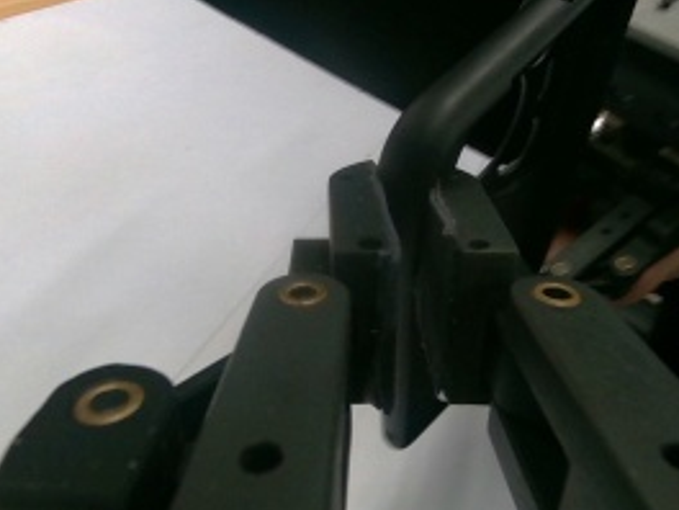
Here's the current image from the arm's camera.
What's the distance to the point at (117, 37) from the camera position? 0.490m.
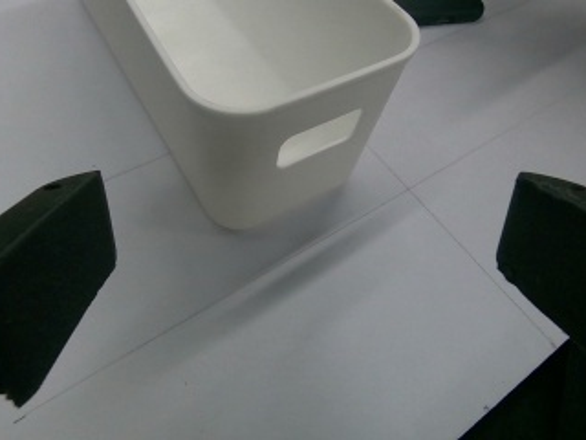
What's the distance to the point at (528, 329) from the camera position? 0.200m.
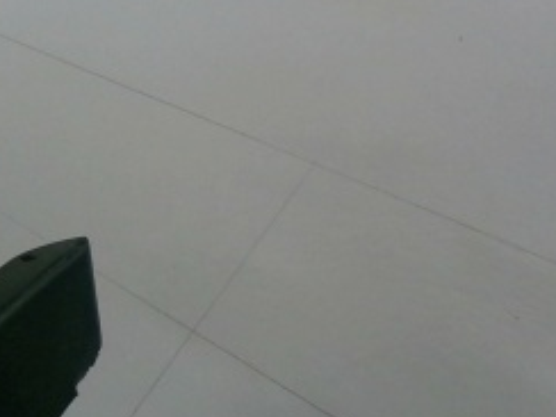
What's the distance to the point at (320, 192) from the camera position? 0.221m.
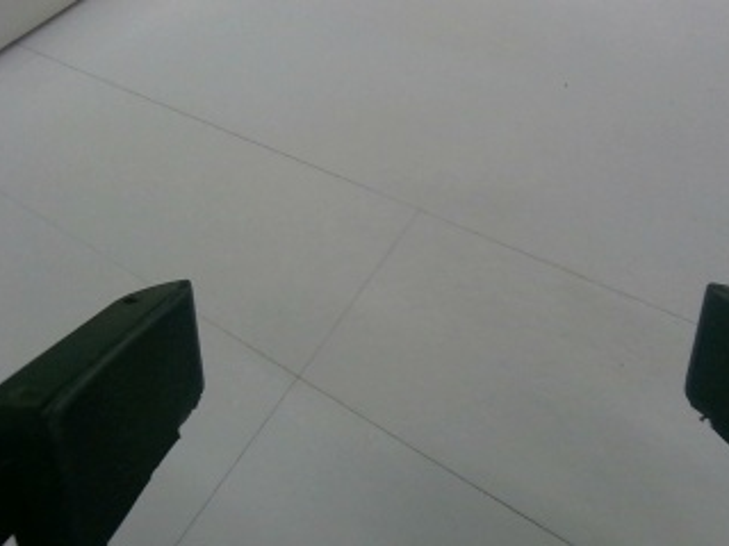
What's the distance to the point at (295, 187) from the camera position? 0.249m.
